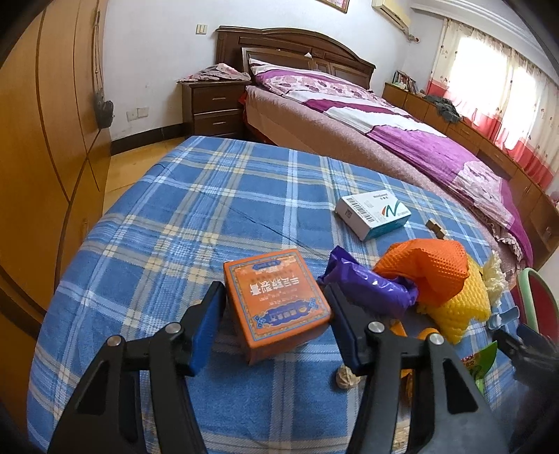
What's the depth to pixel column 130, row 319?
11.3 centimetres
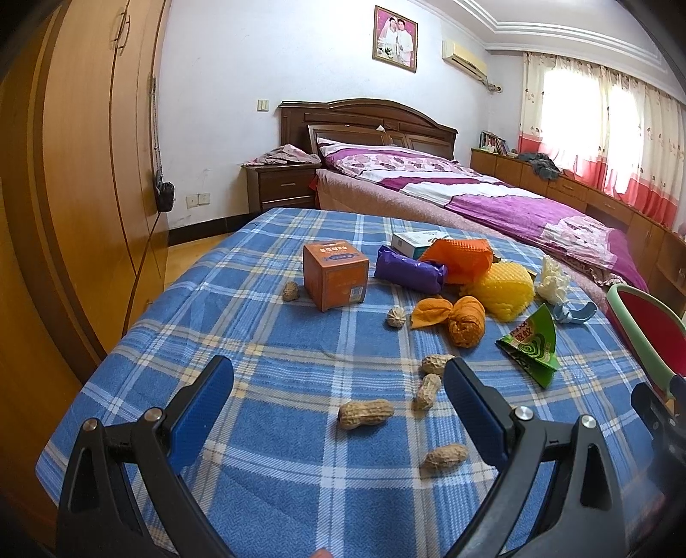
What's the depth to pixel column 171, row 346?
17.6 centimetres
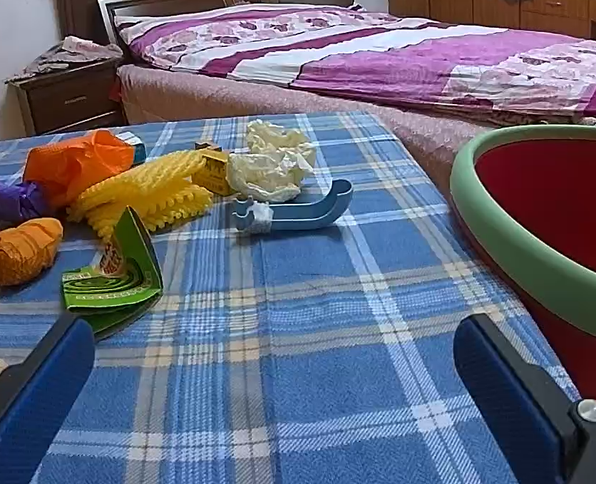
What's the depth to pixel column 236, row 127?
46.5 centimetres
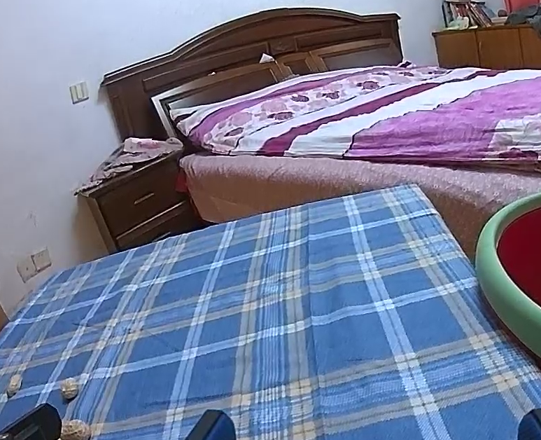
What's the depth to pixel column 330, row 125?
139.5 centimetres
